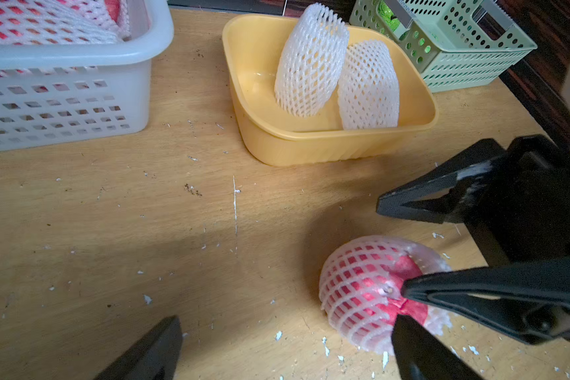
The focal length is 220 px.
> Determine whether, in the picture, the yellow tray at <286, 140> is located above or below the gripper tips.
Above
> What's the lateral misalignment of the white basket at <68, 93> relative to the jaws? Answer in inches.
Left by 5.6 in
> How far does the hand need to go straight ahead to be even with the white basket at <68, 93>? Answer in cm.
9.9 cm
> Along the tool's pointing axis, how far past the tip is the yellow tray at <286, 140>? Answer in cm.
13.6 cm
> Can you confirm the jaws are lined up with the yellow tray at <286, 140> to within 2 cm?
Nope
